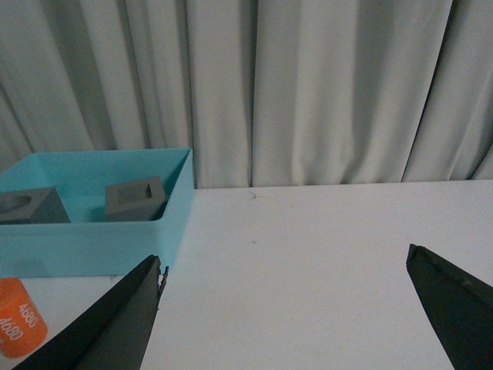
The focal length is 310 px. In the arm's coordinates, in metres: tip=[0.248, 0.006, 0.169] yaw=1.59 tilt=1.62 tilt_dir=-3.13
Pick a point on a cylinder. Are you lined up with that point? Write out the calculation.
Cylinder: at (17, 317)
Going straight down, the gripper lands: below the image
Error right in the image ≈ -0.259 m
Error up in the image ≈ 0.146 m
Image right, in the arm's axes = (cos(yaw), sin(yaw)) = (cos(1.59), sin(1.59)) = (-0.019, 1.000)
Image up, in the arm's axes = (-sin(yaw), cos(yaw)) = (-1.000, -0.019)
Move = error right * image right + error up * image up = -0.259 * (-0.019, 1.000) + 0.146 * (-1.000, -0.019) = (-0.141, -0.262) m
Goal = tip + move = (0.248, 0.006) + (-0.141, -0.262) = (0.107, -0.256) m
Length of the move = sqrt((-0.141)^2 + (-0.262)^2) = 0.298 m
Lined up (within 0.02 m)? 0.298 >= 0.02, so no
